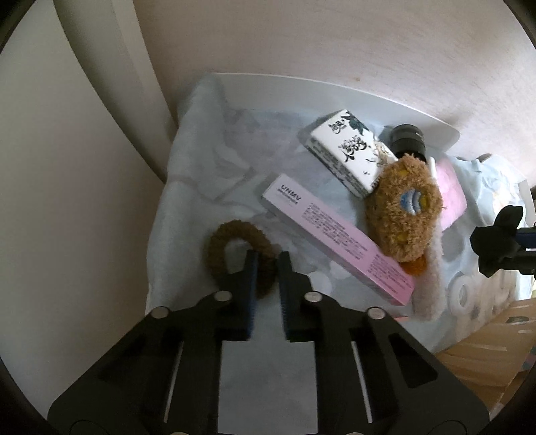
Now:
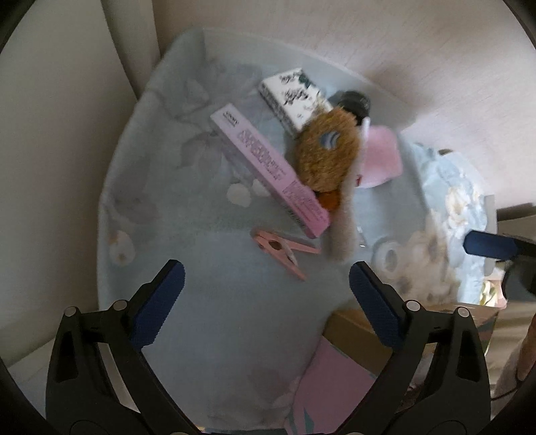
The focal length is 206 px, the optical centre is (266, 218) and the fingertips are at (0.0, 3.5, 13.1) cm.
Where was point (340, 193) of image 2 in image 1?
[427, 257]
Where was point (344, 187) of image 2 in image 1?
[431, 250]
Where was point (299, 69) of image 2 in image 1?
[345, 111]
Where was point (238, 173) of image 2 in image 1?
[311, 258]
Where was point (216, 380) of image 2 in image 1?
out of view
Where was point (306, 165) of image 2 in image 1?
[390, 236]
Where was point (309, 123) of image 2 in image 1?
[377, 180]
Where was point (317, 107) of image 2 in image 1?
[379, 157]
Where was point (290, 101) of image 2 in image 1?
[351, 156]
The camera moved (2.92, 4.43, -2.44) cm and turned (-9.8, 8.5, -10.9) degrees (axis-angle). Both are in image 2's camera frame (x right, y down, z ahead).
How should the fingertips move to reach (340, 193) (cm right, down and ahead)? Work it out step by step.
Match in image 1: (427, 257)
Lens distortion: too large to triangulate
Estimated depth ~ 17.2 cm
Right of the camera ~ 6.5 cm
Down from the camera ~ -2.2 cm
Offset = (right, down, depth) - fingertips = (6.5, -2.2, 17.2) - (0.0, 3.5, 13.1) = (6.5, -5.7, 4.1) cm
Would closing now pinch that exact spot? no
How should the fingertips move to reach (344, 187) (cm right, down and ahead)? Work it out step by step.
Match in image 1: (431, 250)
Lens distortion: too large to triangulate
Estimated depth ~ 17.0 cm
Right of the camera ~ 6.9 cm
Down from the camera ~ -2.7 cm
Offset = (right, down, depth) - fingertips = (6.9, -2.7, 17.0) - (0.0, 3.5, 13.1) = (6.9, -6.2, 3.9) cm
Would closing now pinch that exact spot? no
